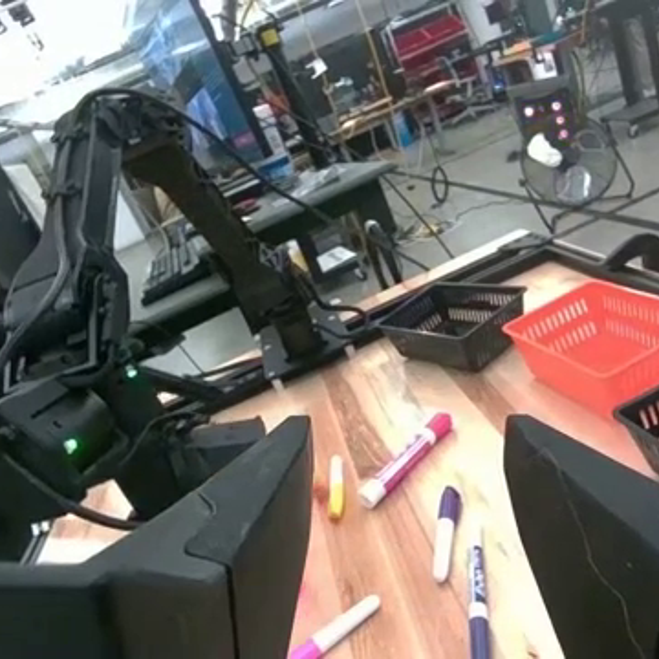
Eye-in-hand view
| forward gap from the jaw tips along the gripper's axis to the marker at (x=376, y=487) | 33.2cm |
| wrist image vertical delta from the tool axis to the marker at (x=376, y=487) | down by 24.5cm |
